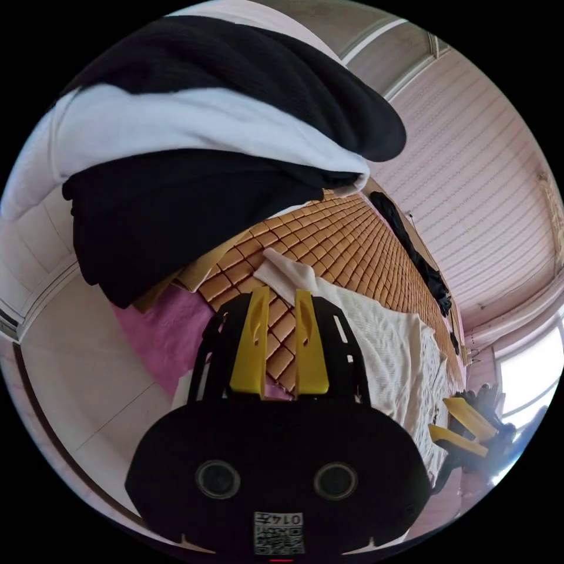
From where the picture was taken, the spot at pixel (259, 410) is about 5cm away.
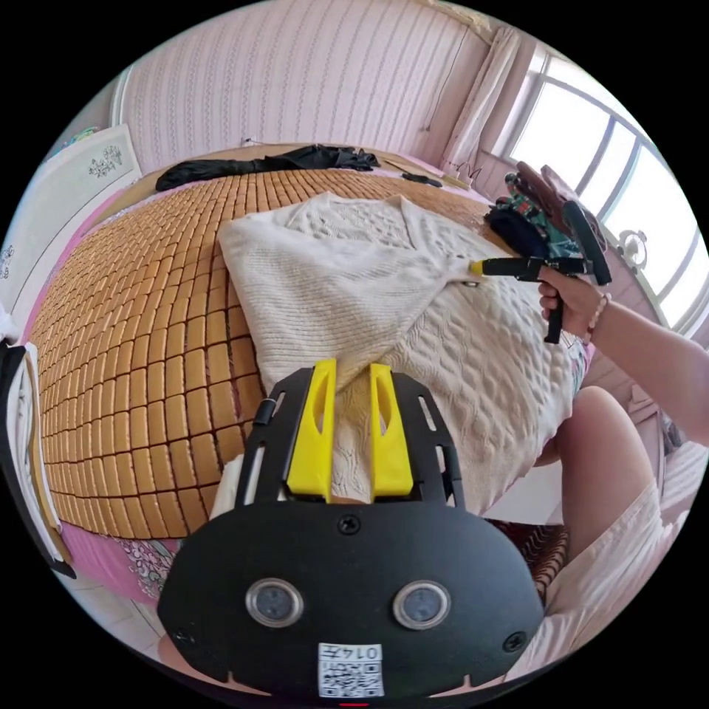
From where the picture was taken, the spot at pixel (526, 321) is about 35cm away.
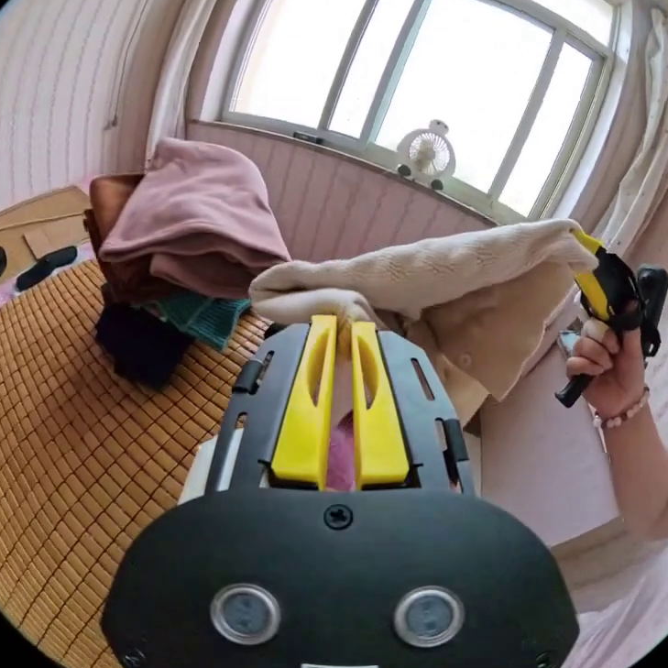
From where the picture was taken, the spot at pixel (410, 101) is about 118cm away.
